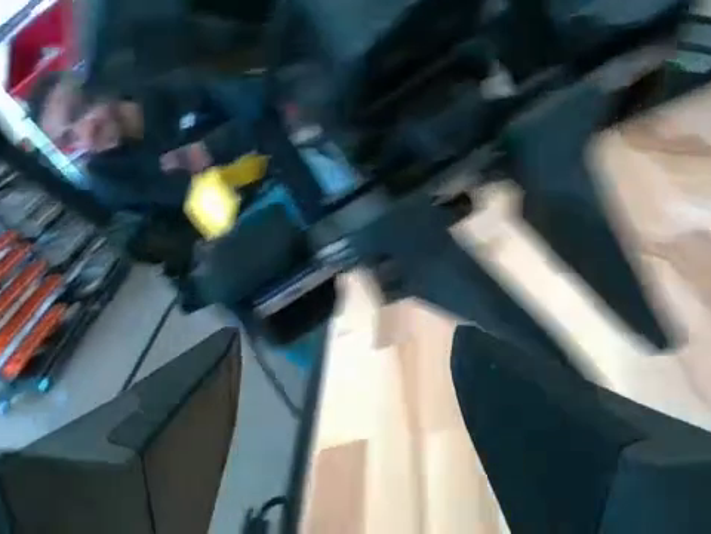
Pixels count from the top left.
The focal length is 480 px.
Q1. How far is the surface at (563, 279) away from the surface at (621, 267)? Reply in plain English.
A1. The Euclidean distance from the surface at (563, 279) to the surface at (621, 267) measures 26.1 cm.

Q2. Measured from the camera, is the surface at (360, 467) farther than the surface at (621, 267)?
A2. yes

Q3. What's farther from the viewpoint: the surface at (634, 383) or the surface at (575, 316)? Reply in plain English.
A3. Ranking the surface at (634, 383) and the surface at (575, 316) by depth, the farther comes out as the surface at (575, 316).

Q4. Q: distance between the surface at (634, 383) and the surface at (575, 316)? Reply in plain English.
A4. Measured point to point, the surface at (634, 383) and the surface at (575, 316) are 6.9 cm apart.

Q5. the depth at the surface at (710, 257)? Reply in plain English.
A5. From the lens, the surface at (710, 257) is about 33.8 cm away.

